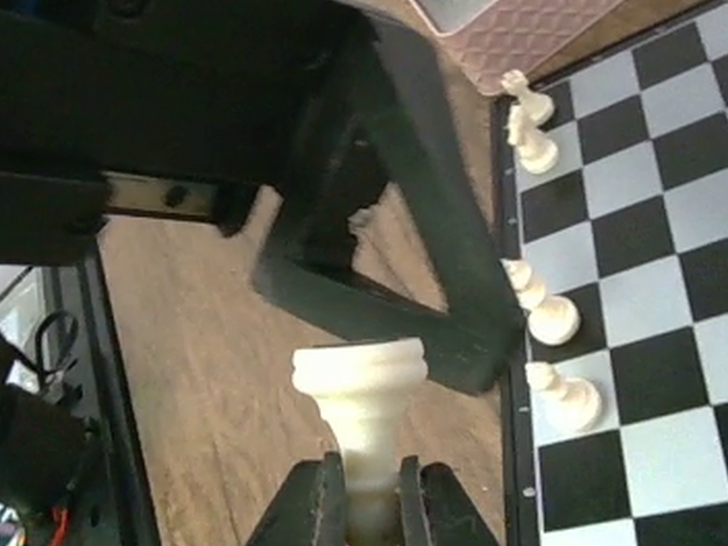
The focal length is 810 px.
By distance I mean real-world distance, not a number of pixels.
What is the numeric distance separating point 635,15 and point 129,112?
34.0 cm

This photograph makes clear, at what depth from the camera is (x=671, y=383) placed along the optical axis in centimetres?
27.9

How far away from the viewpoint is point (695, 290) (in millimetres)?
292

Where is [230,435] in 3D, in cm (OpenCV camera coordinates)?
(-7.1, 8.6, 43.7)

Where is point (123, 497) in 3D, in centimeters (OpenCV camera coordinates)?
(-13.4, 12.4, 45.4)

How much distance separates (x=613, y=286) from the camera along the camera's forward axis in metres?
0.315

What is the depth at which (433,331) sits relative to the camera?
136mm

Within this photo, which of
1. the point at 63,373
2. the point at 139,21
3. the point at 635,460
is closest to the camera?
the point at 139,21

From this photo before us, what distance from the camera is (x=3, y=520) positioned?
1.696ft

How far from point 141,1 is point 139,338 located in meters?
0.439

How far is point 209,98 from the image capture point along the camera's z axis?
6.43 inches

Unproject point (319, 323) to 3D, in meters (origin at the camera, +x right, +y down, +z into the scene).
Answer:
(-0.009, 0.010, 0.160)

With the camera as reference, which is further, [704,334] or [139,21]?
[704,334]

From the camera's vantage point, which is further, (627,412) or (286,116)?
(627,412)

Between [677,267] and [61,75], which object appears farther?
[677,267]

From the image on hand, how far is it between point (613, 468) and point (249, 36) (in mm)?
197

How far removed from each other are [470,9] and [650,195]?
245 mm

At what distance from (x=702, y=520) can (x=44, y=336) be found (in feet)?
1.714

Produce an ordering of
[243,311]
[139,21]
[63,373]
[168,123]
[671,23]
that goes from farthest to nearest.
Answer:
[63,373] → [243,311] → [671,23] → [168,123] → [139,21]

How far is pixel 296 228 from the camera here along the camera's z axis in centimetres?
17.0

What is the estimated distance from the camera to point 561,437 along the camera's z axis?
0.294 meters

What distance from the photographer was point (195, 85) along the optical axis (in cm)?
16.0

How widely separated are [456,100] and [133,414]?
27.7 cm
